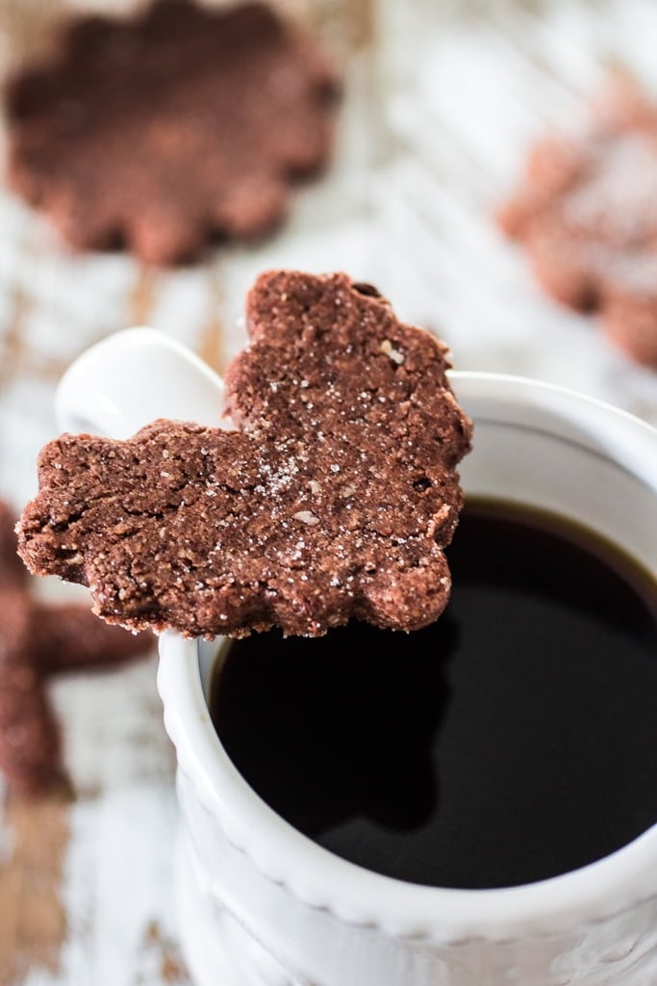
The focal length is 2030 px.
1. At what distance from the camera does the mug handle appear?
31.7 cm
